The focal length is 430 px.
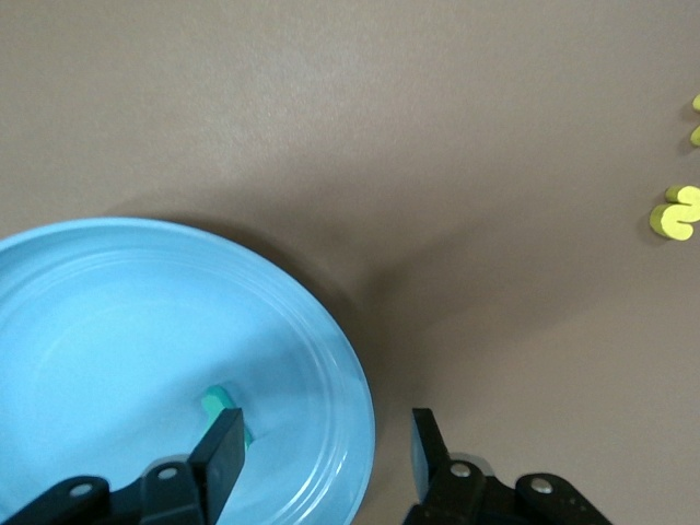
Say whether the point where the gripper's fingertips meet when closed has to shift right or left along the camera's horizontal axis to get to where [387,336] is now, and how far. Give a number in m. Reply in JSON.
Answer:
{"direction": "right", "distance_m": 0.027}

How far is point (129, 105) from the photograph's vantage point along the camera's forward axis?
0.172m

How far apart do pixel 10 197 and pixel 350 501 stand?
20.1cm

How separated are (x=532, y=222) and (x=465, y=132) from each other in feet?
0.177

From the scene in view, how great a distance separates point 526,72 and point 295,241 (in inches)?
4.98

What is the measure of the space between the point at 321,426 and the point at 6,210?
0.166 m

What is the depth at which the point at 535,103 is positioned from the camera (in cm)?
18.9

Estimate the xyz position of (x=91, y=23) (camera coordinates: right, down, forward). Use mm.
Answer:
(-102, -95, 164)

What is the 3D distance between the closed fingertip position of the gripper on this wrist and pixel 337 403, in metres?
0.033

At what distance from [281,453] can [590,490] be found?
0.585 feet

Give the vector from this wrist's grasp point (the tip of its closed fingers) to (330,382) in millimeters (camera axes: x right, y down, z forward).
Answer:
(0, -9, 31)

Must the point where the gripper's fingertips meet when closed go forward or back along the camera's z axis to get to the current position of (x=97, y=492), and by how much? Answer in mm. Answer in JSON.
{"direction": "back", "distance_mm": 61}

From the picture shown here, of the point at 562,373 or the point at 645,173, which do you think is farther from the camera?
the point at 562,373

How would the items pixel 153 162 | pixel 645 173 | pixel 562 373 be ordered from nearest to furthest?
pixel 153 162, pixel 645 173, pixel 562 373

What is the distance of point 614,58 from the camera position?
18.8 centimetres

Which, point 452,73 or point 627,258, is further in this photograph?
point 627,258

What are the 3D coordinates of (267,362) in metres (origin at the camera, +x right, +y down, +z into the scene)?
(-0.040, 0.044, 0.195)

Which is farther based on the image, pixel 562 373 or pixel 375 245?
pixel 562 373

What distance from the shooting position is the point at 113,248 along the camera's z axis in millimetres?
172

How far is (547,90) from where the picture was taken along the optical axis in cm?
18.8

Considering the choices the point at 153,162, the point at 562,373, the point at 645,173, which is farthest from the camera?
the point at 562,373

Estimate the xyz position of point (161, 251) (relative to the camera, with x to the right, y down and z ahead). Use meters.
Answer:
(-0.079, -0.007, 0.175)

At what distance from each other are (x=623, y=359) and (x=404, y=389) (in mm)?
120

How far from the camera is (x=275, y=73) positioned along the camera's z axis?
17.5 centimetres

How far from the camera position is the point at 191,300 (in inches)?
7.30

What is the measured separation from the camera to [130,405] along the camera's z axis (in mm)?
194

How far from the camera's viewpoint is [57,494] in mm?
102
